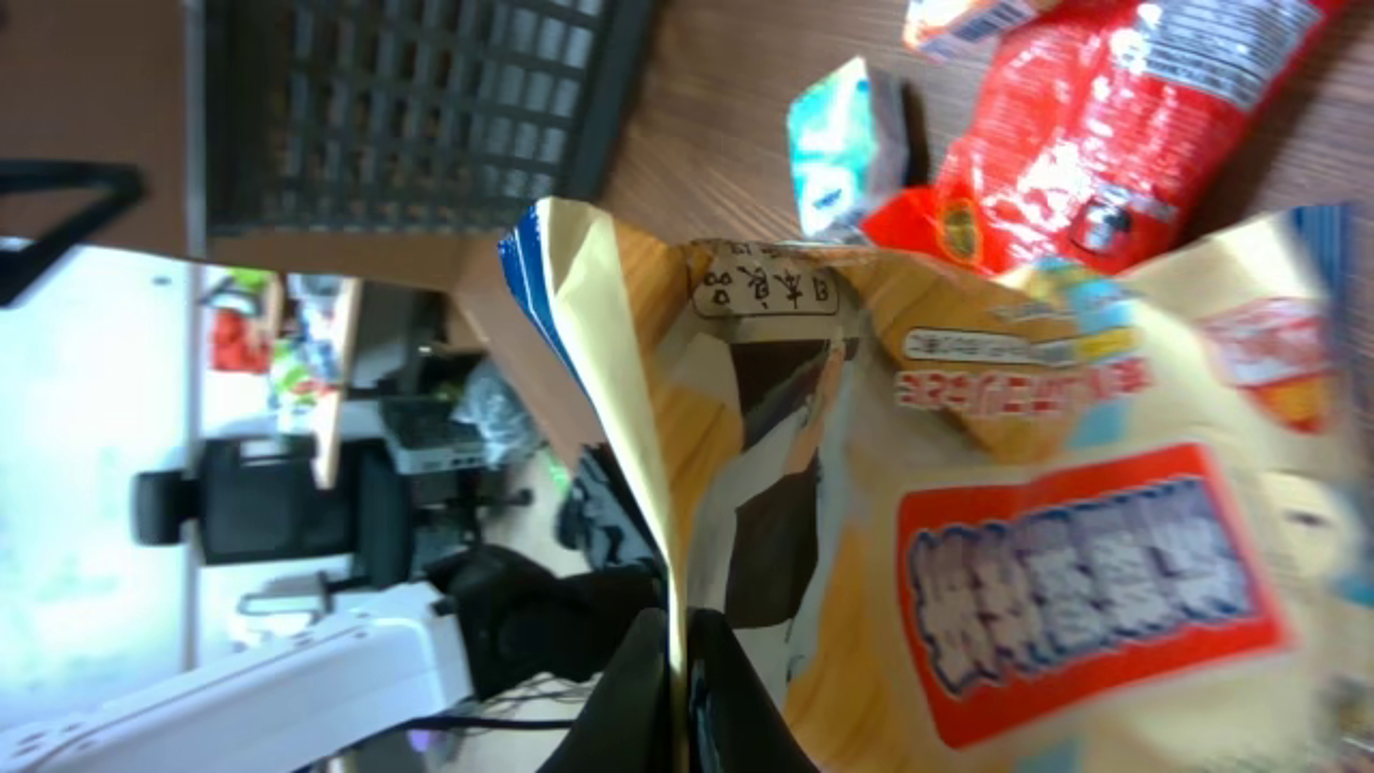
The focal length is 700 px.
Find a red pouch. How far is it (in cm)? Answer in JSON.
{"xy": [1132, 82], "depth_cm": 22.5}
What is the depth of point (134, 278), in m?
2.01
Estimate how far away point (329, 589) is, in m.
2.46
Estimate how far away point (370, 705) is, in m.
0.32
